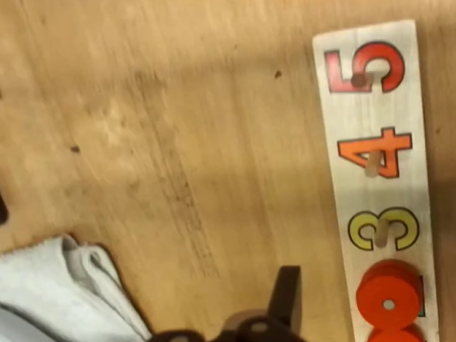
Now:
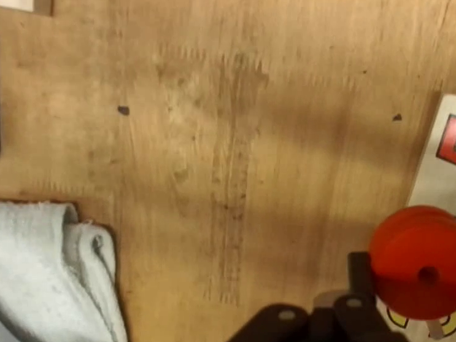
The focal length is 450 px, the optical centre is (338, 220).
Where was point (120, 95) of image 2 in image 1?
[68, 138]
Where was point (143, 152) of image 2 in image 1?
[101, 177]
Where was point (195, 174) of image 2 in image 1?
[144, 180]
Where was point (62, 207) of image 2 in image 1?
[60, 238]
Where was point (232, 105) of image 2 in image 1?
[149, 114]
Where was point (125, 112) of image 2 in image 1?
[77, 150]
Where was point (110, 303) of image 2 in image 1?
[122, 302]
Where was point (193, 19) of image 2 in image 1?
[93, 56]
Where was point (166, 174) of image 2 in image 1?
[124, 188]
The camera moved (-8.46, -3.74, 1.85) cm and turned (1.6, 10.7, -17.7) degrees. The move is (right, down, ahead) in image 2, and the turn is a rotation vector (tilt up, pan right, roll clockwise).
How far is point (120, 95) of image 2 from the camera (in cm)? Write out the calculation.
In image 1: (68, 138)
Lens distortion: small
Without the rotation = (68, 138) rotated by (-1.6, -10.7, 17.7) degrees = (-15, 38)
Shift in x = -15 − 120 = -135 px
Pixels from centre = -15 − 338 = -353 px
Depth = (focal length × move right − pixels from centre × move ahead) ÷ shift = (450 × (-8.46) − (-353) × 1.85) ÷ (-135) = (-3807 − (-653.05)) ÷ (-135) = -3153.95 ÷ (-135) = 23.4 cm
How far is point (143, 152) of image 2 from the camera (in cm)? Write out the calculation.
In image 1: (101, 177)
Lens distortion: small
Without the rotation = (101, 177) rotated by (-1.6, -10.7, 17.7) degrees = (10, 93)
Shift in x = 10 − 143 = -133 px
Pixels from centre = 10 − 338 = -328 px
Depth = (focal length × move right − pixels from centre × move ahead) ÷ shift = (450 × (-8.46) − (-328) × 1.85) ÷ (-133) = (-3807 − (-606.8)) ÷ (-133) = -3200.2 ÷ (-133) = 24.1 cm
